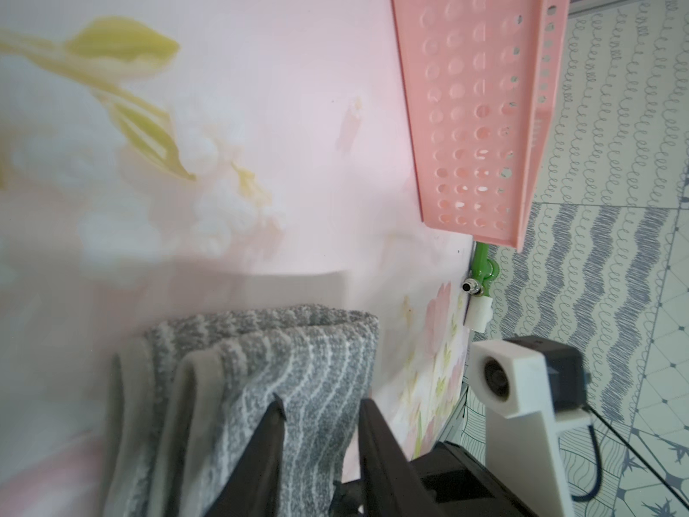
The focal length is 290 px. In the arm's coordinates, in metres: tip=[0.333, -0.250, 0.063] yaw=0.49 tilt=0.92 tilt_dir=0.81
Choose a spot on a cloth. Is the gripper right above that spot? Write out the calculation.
Cloth: at (187, 418)
Where the gripper would land: (285, 393)
Gap right in the image: about -0.028 m
Gap up in the image: about 0.000 m
Image right, in the arm's axes = (cos(yaw), sin(yaw)) = (cos(0.49), sin(0.49)) = (0.882, 0.471)
Image up, in the arm's axes = (-sin(yaw), cos(yaw)) = (-0.471, 0.882)
Move = gap right * image right + gap up * image up = -0.028 * (0.882, 0.471) + 0.000 * (-0.471, 0.882) = (-0.025, -0.013) m
Goal = tip + move = (0.333, -0.250) + (-0.025, -0.013) = (0.308, -0.263) m
Distance to move = sqrt((-0.025)^2 + (-0.013)^2) = 0.028 m
Lined up (within 0.02 m)? 0.028 >= 0.02, so no
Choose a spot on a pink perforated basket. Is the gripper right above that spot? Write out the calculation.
Pink perforated basket: at (478, 49)
Where the gripper would land: (285, 393)
Gap right in the image: about 0.151 m
Gap up in the image: about 0.145 m
Image right, in the arm's axes = (cos(yaw), sin(yaw)) = (cos(0.49), sin(0.49)) = (0.882, 0.471)
Image up, in the arm's axes = (-sin(yaw), cos(yaw)) = (-0.471, 0.882)
Move = gap right * image right + gap up * image up = 0.151 * (0.882, 0.471) + 0.145 * (-0.471, 0.882) = (0.065, 0.199) m
Goal = tip + move = (0.333, -0.250) + (0.065, 0.199) = (0.398, -0.051) m
Distance to move = sqrt(0.065^2 + 0.199^2) = 0.209 m
Lined up (within 0.02 m)? 0.209 >= 0.02, so no
